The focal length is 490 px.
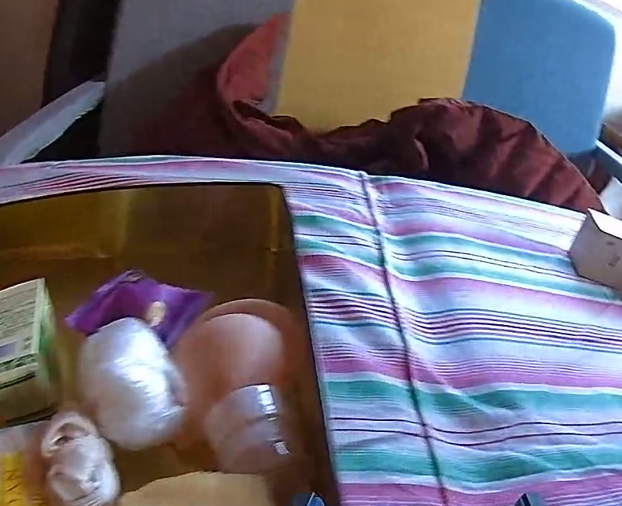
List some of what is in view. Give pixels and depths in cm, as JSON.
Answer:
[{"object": "green carton", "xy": [21, 349], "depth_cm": 19.7}, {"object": "gold tin", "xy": [113, 217], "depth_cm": 31.5}, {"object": "striped cloth", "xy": [506, 390], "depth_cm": 24.6}]

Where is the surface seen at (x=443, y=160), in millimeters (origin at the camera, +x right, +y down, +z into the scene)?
(185, -140, 684)

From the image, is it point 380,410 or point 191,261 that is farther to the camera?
point 191,261

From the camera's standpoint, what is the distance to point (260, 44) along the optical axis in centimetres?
85.6

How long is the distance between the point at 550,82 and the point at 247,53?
655 millimetres

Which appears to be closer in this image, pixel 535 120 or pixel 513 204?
pixel 513 204

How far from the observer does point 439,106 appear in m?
0.655

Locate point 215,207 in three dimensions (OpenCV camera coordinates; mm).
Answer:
(-64, -32, 320)

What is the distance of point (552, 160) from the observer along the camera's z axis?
66.2cm

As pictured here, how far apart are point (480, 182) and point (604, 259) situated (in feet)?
1.032

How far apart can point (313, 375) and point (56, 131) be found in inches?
30.31

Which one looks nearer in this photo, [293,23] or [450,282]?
[450,282]

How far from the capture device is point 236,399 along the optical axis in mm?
176

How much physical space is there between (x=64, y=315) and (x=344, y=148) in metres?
0.563

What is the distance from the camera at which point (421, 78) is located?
960 millimetres

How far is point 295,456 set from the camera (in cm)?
16.1

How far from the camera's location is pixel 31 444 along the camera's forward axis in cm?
16.6

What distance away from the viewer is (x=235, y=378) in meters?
0.184
